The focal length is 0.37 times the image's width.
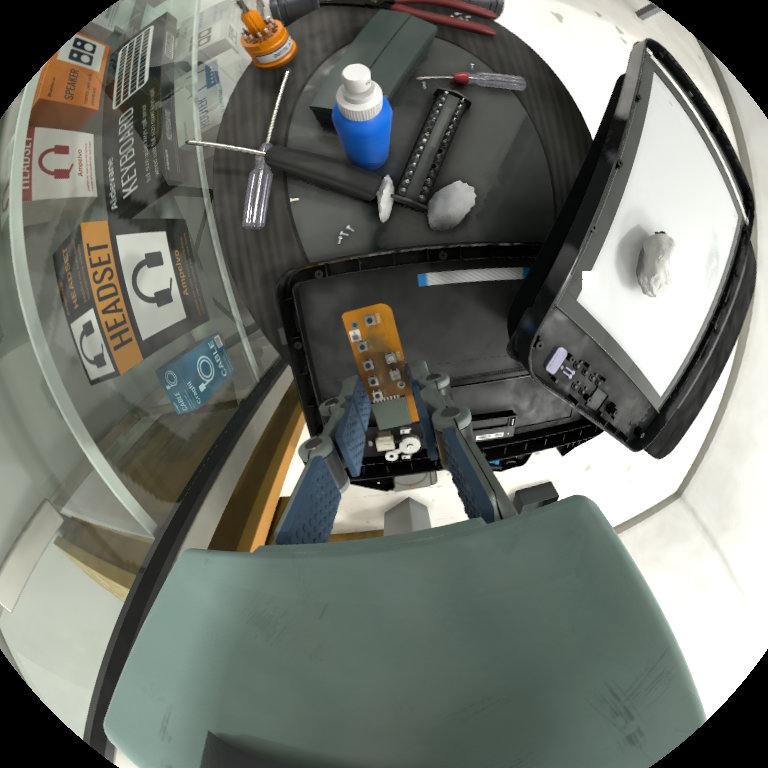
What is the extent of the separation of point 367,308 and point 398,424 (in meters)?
0.09

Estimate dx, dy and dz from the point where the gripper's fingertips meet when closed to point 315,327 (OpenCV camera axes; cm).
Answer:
(-7.8, -7.1, 13.0)

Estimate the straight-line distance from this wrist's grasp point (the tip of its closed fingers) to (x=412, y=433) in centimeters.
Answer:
19.2

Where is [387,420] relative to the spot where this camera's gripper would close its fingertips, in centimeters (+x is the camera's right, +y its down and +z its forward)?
(0.0, 1.7, 2.8)

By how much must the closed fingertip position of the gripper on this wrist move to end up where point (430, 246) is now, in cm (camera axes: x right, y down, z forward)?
(4.0, -13.4, 6.3)

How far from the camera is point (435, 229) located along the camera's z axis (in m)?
0.25

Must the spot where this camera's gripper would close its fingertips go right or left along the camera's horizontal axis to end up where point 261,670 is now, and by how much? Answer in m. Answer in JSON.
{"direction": "left", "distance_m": 0.020}

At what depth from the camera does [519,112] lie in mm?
182

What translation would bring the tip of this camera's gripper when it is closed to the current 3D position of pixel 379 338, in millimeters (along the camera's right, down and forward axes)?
(-5, -37, 2)

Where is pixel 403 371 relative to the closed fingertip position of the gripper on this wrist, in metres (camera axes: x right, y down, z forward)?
(0.010, -0.017, 0.012)

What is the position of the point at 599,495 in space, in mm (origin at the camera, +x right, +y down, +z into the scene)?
(1309, 677, 1262)

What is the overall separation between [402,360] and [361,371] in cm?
2.7

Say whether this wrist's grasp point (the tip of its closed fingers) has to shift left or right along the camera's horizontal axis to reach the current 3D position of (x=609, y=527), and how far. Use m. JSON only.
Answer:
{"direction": "right", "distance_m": 0.034}

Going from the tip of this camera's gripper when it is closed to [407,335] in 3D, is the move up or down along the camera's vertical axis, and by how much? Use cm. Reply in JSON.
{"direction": "up", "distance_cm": 6.2}

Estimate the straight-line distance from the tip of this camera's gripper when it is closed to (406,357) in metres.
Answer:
0.15

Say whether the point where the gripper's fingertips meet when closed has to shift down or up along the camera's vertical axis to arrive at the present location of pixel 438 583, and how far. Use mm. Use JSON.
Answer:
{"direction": "down", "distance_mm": 21}

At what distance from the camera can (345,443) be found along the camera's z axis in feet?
0.40

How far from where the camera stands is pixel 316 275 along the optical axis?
252 mm

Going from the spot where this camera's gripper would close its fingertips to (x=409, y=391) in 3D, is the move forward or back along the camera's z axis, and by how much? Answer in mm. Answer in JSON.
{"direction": "forward", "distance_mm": 19}

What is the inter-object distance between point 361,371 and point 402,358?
2.8 cm
